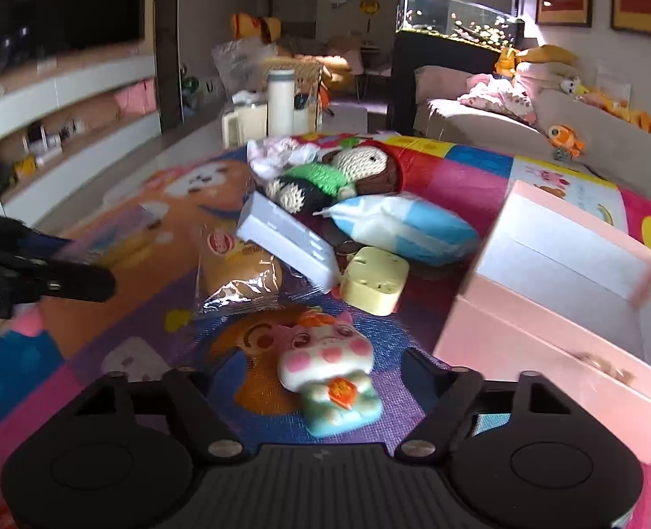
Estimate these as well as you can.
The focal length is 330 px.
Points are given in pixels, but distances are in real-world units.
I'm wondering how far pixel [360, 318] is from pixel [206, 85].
roughly 377.1 centimeters

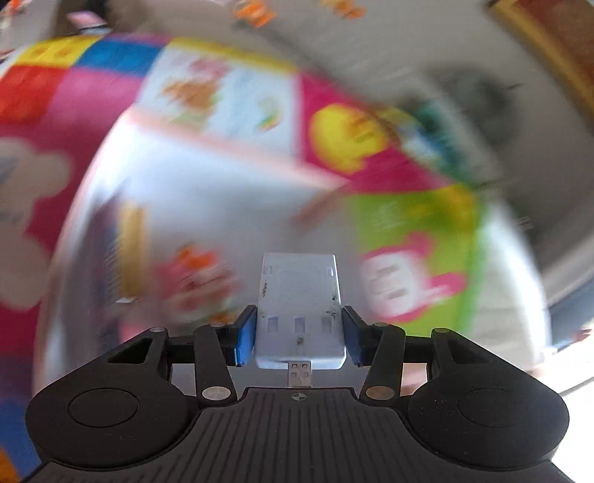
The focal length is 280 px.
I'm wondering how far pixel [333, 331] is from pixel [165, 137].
roughly 16.0 centimeters

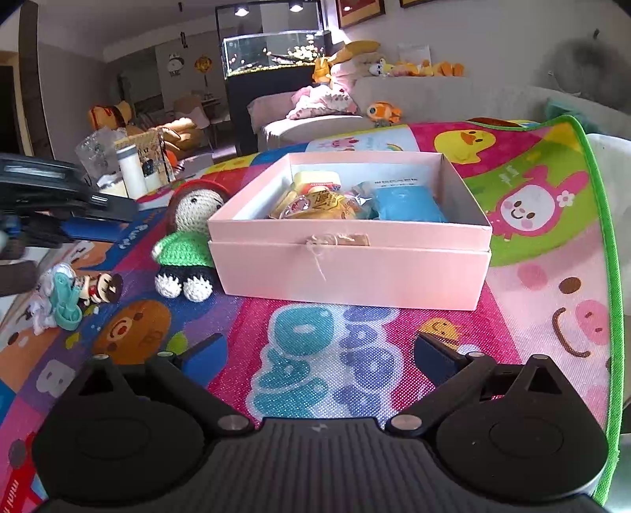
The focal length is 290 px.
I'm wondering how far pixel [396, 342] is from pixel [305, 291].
roughly 7.5 centimeters

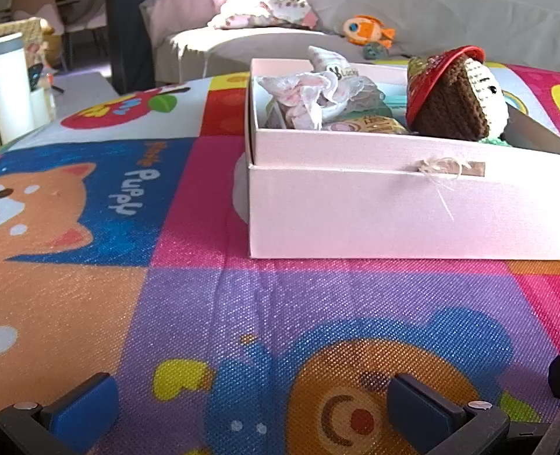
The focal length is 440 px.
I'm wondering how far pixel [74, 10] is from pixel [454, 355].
roughly 450.0 centimeters

